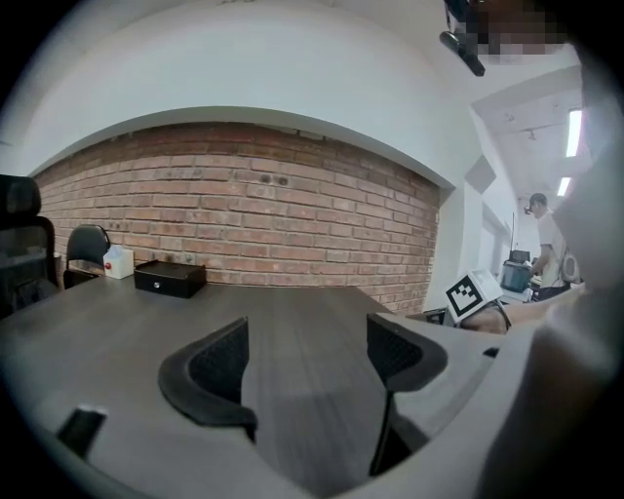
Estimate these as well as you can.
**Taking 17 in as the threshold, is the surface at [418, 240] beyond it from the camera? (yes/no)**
Yes.

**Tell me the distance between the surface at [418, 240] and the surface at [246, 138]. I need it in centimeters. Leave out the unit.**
109.3

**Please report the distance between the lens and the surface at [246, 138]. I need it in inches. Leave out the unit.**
19.9

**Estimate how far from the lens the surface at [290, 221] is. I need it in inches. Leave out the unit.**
23.6

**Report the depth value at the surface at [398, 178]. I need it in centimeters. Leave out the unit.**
72.6

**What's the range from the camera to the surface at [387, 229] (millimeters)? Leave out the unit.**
736

